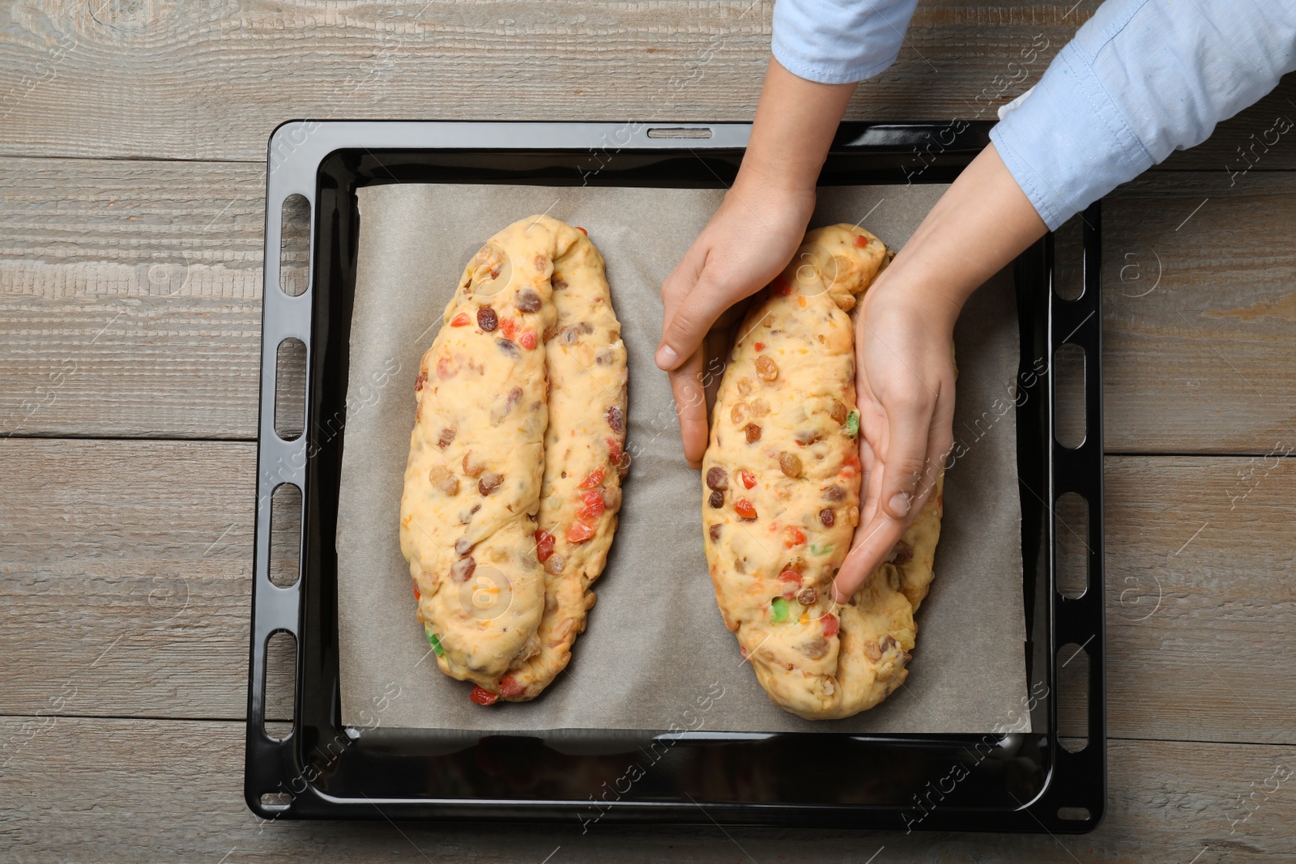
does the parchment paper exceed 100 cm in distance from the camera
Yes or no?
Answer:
no
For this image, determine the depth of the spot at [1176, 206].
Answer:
57.8 cm.
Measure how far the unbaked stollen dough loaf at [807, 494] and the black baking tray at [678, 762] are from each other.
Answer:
16.1 cm or so.
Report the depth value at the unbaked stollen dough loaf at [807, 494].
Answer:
Estimated at 50.2 cm.
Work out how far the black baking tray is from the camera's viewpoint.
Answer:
It's roughly 52.7 cm from the lens.
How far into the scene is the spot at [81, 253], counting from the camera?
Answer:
I'd estimate 59.1 cm.
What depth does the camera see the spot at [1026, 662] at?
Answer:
53.6 cm, roughly.
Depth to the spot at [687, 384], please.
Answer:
It's 53.2 cm away.
